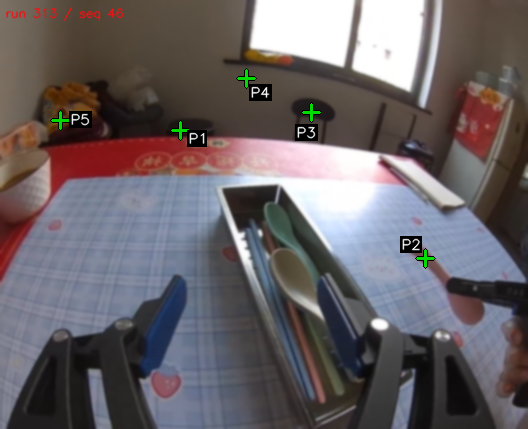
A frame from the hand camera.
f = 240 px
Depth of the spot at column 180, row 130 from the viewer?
98.5 cm
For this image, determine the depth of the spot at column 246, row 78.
109.4 cm
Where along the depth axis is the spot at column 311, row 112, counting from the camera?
120.2 cm
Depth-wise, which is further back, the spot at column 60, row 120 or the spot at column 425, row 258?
the spot at column 60, row 120
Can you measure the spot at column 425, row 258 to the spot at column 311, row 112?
114.5 cm
